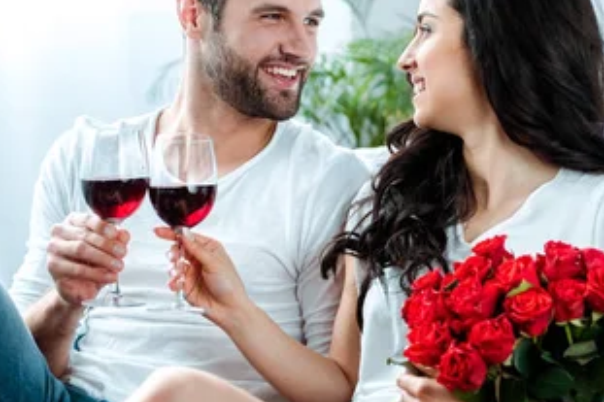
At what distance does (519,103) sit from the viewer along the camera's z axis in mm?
1817

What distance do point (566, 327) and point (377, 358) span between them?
352mm

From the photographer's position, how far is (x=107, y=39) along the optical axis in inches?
151

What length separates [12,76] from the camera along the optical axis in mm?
3640

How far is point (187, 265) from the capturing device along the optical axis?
1812 millimetres

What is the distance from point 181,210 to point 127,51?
7.26 feet

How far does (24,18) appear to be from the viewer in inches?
143

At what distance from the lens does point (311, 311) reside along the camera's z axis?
2.05 metres

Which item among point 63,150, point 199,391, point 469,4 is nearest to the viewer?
point 199,391

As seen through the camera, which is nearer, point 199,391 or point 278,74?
point 199,391

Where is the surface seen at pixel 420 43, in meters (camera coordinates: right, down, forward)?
(0.17, -0.22, 1.89)

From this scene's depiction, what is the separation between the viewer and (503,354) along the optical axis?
1473 mm

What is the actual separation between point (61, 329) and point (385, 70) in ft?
7.16

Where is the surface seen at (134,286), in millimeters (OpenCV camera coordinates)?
(-257, 132, 2115)

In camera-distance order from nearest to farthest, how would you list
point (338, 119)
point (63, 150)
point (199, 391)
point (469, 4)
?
point (199, 391) < point (469, 4) < point (63, 150) < point (338, 119)

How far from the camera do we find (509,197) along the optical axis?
6.12 ft

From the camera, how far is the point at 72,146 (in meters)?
2.23

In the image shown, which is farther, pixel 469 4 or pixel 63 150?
pixel 63 150

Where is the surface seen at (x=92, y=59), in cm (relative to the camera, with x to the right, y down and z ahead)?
(-58, -39, 380)

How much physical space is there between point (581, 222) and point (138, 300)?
688mm

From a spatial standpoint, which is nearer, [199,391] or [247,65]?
[199,391]

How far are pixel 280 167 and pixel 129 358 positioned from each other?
37 cm

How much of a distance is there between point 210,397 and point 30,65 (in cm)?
234
